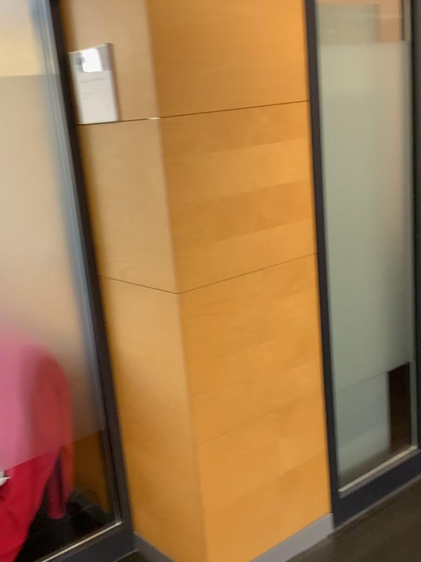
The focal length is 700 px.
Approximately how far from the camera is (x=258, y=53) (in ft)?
7.12

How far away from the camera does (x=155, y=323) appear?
2.10 m

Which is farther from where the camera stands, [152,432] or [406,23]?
[406,23]

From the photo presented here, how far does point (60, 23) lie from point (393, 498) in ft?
7.04

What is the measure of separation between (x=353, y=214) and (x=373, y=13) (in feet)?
2.37

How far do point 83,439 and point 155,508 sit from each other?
1.54 ft

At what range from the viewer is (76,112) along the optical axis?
2172mm

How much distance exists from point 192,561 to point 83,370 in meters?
0.75

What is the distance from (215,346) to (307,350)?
0.44 metres

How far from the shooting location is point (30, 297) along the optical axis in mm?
2301

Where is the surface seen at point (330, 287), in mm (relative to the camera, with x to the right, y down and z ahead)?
(462, 26, 2716)

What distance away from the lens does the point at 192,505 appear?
7.27 feet

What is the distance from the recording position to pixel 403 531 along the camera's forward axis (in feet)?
8.48

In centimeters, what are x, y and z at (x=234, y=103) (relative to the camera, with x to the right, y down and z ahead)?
(7, -54, 213)

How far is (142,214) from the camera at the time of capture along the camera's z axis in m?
2.04

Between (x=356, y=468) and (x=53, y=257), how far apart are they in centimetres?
159

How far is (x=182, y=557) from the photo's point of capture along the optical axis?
231 centimetres

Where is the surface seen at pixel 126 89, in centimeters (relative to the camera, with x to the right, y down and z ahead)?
(-23, -53, 194)

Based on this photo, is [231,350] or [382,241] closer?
[231,350]

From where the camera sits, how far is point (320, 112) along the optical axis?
8.48ft
